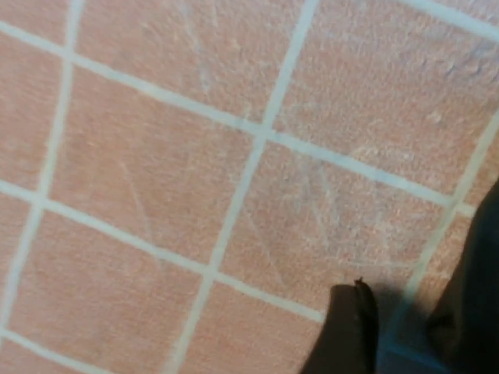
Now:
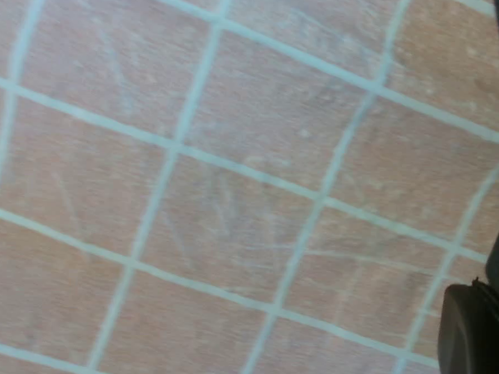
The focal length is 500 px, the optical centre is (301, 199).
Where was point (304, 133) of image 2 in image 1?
[435, 116]
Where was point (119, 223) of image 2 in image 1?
[195, 226]
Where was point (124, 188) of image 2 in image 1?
[201, 184]
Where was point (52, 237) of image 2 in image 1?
[118, 239]
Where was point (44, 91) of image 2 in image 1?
[106, 61]
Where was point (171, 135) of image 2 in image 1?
[259, 118]
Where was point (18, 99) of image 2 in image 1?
[75, 70]
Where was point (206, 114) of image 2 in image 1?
[304, 90]
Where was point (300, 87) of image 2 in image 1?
[434, 52]
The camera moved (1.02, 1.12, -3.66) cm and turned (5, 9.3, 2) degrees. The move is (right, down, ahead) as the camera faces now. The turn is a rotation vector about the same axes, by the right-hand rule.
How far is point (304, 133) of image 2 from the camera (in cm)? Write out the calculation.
In image 1: (435, 116)
Lens distortion: small
Corrected for the turn = (435, 116) rotated by (-5, -9.3, -2) degrees = (348, 159)
Disparity in x = 348 - 304 = 44 px
Pixels from centre = 348 - 301 = 47 px
Depth = (focal length * move right - pixels from centre * move ahead) / disparity = (500 * 1.02 - 47 * (-3.66)) / 44 = (510 - (-172.02)) / 44 = 682.02 / 44 = 15.5 cm
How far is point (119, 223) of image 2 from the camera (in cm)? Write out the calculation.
In image 1: (195, 226)
Lens distortion: small
Corrected for the turn = (195, 226) rotated by (-5, -9.3, -2) degrees = (107, 278)
Disparity in y = 278 - 223 = 55 px
Pixels from centre = 278 - 199 = 79 px
Depth = (focal length * move down - pixels from centre * move ahead) / disparity = (500 * 1.12 - 79 * (-3.66)) / 55 = (560 - (-289.14)) / 55 = 849.14 / 55 = 15.4 cm
